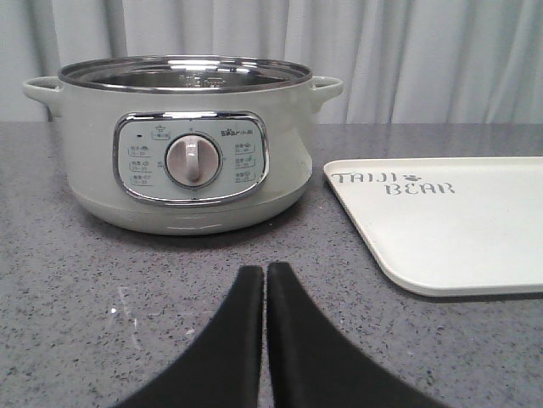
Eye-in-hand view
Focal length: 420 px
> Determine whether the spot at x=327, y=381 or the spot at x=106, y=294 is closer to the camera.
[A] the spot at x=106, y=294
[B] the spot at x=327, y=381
[B]
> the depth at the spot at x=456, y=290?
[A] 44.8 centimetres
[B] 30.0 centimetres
[B]
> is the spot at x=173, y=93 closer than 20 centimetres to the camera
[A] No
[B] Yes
[A]
